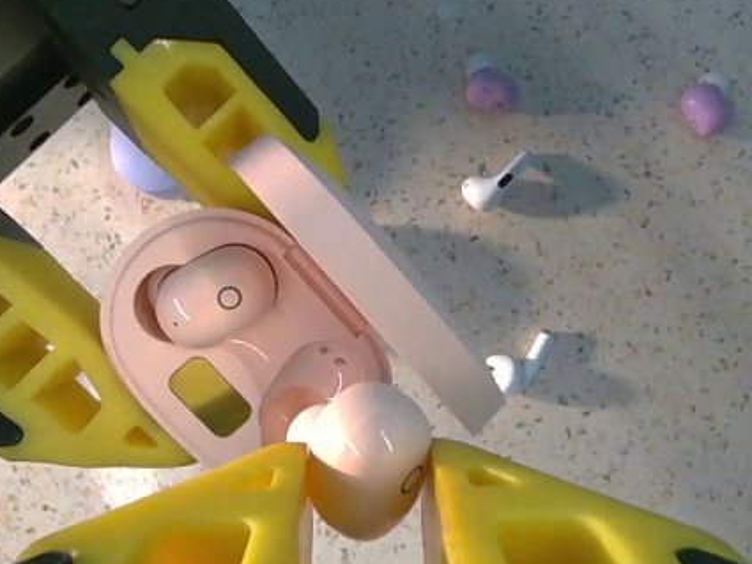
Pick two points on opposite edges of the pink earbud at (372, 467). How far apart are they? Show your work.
True span ≈ 1.7 cm
Opposite edges: (335, 396), (401, 521)
Span in the image = sqrt((401 - 335)^2 + (521 - 396)^2) = 141 px
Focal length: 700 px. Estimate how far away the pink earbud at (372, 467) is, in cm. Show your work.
Distance from the camera = focal length * true span / span in the image = 700 * 1.7 / 141 = 8.4 cm
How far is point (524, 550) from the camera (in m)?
0.072
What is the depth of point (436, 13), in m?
0.303
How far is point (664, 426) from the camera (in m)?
0.263
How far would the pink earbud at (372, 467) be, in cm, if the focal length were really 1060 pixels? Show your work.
Distance from the camera = focal length * true span / span in the image = 1060 * 1.7 / 141 = 12.8 cm
